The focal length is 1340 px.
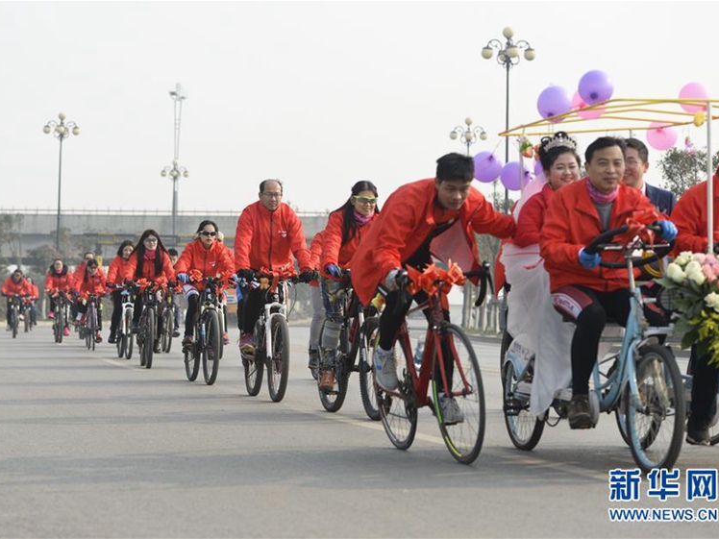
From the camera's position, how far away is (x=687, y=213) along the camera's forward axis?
8.57 metres

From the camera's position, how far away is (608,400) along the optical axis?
758 centimetres

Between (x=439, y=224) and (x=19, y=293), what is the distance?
3036 cm

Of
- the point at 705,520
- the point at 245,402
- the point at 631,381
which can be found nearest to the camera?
the point at 705,520

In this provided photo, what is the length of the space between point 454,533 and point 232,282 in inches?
337

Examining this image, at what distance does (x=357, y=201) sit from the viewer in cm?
1141

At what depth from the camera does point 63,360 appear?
2118 centimetres

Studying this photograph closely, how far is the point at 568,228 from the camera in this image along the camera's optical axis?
797 cm

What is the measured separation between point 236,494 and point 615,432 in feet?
13.0

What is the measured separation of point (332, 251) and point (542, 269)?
2.94m

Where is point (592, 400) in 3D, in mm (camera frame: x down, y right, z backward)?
(743, 1325, -7610)

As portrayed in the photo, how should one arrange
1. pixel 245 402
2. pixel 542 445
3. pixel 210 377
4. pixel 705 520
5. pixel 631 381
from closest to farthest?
pixel 705 520
pixel 631 381
pixel 542 445
pixel 245 402
pixel 210 377

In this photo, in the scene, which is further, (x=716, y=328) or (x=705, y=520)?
(x=716, y=328)

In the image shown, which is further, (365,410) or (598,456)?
(365,410)

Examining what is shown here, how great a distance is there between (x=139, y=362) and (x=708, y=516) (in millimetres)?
14935

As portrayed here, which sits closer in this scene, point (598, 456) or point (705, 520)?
point (705, 520)

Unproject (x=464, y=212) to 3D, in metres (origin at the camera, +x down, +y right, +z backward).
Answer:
(-0.35, 0.66, -8.34)

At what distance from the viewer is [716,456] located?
830 cm

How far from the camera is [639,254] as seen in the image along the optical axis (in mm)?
9095

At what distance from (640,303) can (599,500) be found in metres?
1.29

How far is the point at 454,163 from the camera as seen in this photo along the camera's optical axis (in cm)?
795

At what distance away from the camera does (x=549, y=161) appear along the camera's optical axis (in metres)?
9.39

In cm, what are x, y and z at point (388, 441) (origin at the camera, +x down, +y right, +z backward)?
(119, 20, -923)
